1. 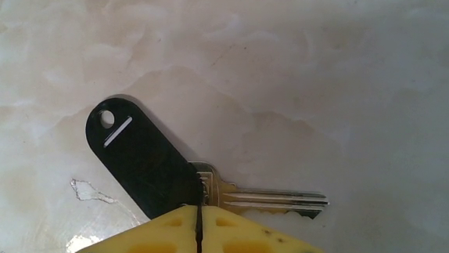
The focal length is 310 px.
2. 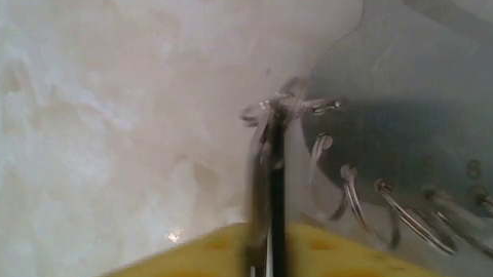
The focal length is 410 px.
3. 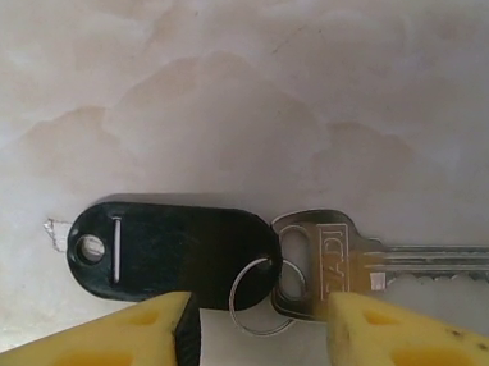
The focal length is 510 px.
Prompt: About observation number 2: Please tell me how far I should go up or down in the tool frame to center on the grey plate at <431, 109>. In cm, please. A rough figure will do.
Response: up 2 centimeters

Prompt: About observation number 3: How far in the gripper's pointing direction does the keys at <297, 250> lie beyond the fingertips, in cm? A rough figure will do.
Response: 2 centimeters

